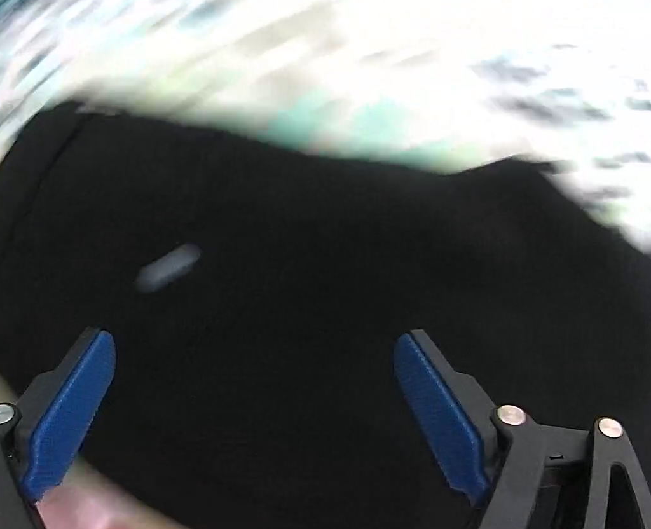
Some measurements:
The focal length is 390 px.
small pale tag position in the image: (x=169, y=266)
the point at (x=86, y=27) depth: 9.9 inches
the point at (x=90, y=27) camera range: 9.9 inches
